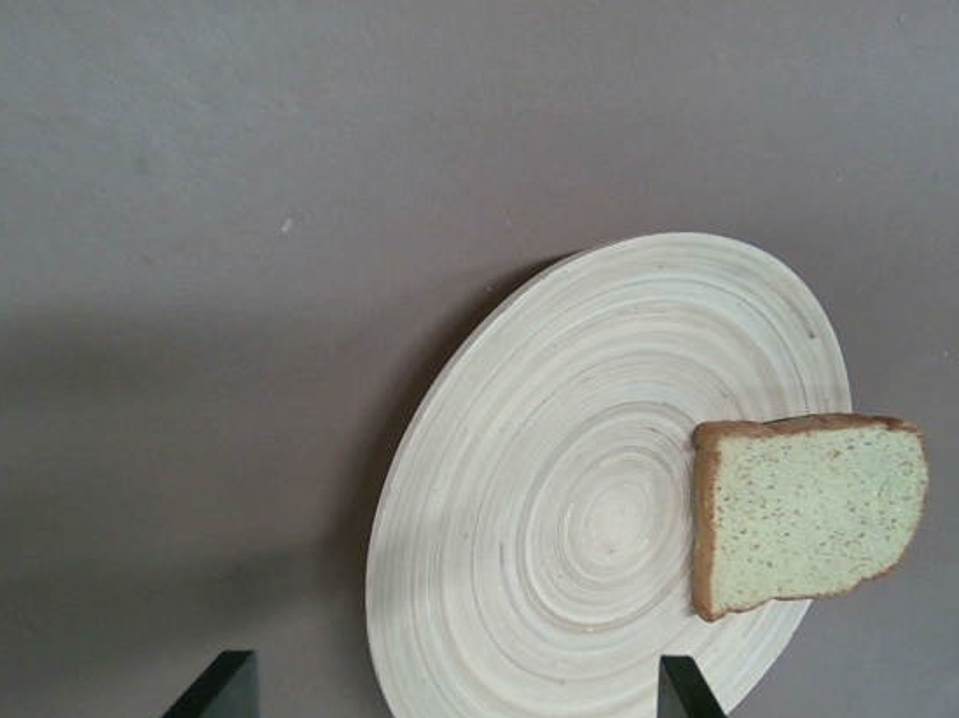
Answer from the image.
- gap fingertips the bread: 11.1in.
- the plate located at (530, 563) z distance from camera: 13.3in.
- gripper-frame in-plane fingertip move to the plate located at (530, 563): 0.9in right, then 1.1in down.
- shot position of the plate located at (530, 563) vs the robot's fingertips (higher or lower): Higher.
